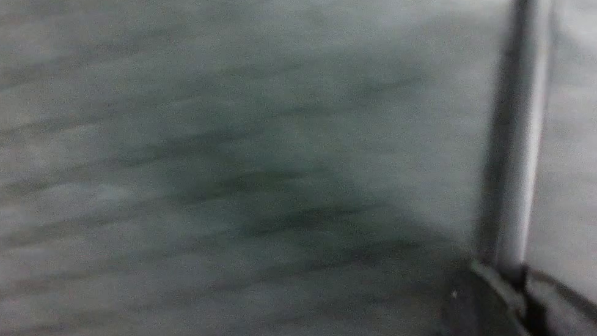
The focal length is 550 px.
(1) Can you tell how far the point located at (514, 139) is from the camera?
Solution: Around 109 mm
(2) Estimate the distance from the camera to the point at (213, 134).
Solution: Around 110 mm
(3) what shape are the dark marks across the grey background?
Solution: they're long slanted streaks, roughly parallel to each other.
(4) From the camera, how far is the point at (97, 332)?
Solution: Around 123 mm
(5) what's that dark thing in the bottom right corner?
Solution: it looks like the tip of the gripper.
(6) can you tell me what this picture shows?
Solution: it's a blurry close-up of a grey surface with darker slanted streaks, with a shiny grey rod and a dark gripper-like part on the right side.
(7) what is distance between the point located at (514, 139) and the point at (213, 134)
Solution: Around 59 mm
